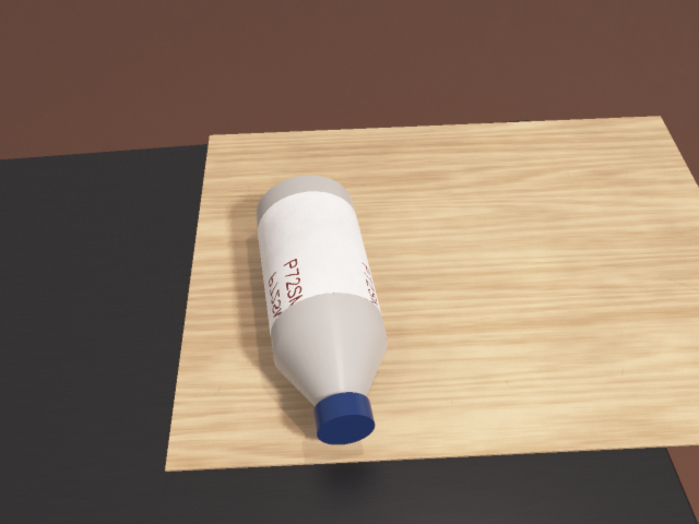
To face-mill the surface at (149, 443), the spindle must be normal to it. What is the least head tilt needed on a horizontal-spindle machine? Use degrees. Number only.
90
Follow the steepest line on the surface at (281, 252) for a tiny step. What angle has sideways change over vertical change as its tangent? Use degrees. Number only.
52
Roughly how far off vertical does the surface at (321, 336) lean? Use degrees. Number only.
58
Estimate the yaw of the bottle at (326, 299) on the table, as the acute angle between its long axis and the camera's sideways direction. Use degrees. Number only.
80
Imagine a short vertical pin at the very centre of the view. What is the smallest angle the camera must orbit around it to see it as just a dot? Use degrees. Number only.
41
